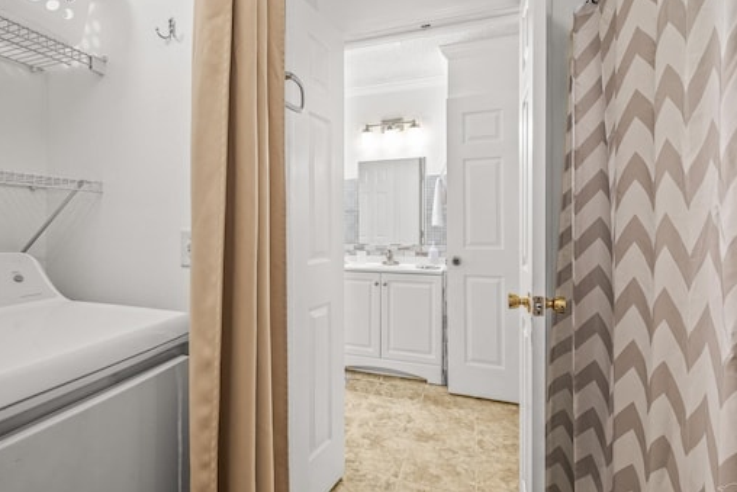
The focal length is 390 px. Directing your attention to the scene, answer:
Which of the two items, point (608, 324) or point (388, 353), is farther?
point (388, 353)

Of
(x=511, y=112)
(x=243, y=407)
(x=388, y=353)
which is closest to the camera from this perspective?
(x=243, y=407)

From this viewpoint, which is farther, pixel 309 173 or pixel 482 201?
pixel 482 201

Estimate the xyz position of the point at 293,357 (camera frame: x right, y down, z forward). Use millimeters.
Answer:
(-290, 418, 1495)

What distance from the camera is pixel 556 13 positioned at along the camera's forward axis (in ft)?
5.40

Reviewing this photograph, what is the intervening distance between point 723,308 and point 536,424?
2.72 feet

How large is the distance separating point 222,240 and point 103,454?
0.50 meters

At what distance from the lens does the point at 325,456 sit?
181 cm

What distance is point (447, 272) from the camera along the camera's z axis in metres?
3.06

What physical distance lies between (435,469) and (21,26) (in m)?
2.44

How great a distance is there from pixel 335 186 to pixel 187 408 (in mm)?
1150

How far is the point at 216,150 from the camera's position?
3.13ft

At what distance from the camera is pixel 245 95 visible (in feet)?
3.29

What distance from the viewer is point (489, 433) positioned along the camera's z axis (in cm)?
250

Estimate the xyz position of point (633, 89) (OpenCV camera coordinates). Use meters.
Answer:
(0.69, -0.42, 1.08)

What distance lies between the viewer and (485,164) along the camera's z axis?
2.87 metres

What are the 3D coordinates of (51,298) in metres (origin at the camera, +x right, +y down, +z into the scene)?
(-0.97, 0.16, 1.12)

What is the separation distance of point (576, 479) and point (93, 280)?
6.12ft

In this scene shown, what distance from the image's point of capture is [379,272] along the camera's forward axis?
11.0 feet

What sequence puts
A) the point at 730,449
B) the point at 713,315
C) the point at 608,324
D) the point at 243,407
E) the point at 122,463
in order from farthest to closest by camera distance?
the point at 608,324 → the point at 243,407 → the point at 122,463 → the point at 713,315 → the point at 730,449

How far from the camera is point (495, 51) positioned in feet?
9.12

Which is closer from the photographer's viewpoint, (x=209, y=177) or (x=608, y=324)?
(x=209, y=177)

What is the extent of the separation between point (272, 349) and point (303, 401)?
0.46m
